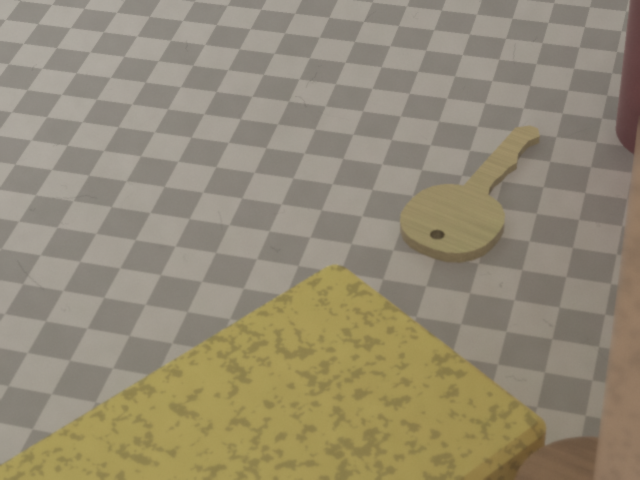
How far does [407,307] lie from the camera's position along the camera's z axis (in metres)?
0.38

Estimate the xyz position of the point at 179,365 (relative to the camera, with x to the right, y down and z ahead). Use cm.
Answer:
(-3.1, 2.7, 32.5)

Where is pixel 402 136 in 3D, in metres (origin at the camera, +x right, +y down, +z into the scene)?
(0.024, -0.030, 0.433)

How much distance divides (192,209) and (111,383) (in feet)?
0.22

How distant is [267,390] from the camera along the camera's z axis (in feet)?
1.05

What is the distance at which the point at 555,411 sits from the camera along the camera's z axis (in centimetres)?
35.3

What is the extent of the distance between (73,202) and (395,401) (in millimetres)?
141

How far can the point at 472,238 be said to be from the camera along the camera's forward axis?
0.39 meters

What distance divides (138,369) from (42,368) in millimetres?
24

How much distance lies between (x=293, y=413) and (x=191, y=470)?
0.083 feet

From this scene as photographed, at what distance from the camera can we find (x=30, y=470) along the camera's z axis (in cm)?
30.5

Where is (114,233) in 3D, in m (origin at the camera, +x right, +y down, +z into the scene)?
(-0.056, -0.002, 0.407)

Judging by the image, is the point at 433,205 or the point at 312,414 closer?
the point at 312,414

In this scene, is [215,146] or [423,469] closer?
[423,469]

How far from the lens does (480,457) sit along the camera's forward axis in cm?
30.3

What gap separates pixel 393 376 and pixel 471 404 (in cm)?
1.8

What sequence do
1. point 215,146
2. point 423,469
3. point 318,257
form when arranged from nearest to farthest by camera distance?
point 423,469
point 318,257
point 215,146

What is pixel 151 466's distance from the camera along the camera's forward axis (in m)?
0.30

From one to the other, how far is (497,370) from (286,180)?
9.2 centimetres

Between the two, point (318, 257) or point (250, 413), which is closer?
point (250, 413)

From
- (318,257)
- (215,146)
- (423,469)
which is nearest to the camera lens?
(423,469)

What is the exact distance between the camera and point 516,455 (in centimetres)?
30.6

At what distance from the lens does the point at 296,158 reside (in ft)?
1.40
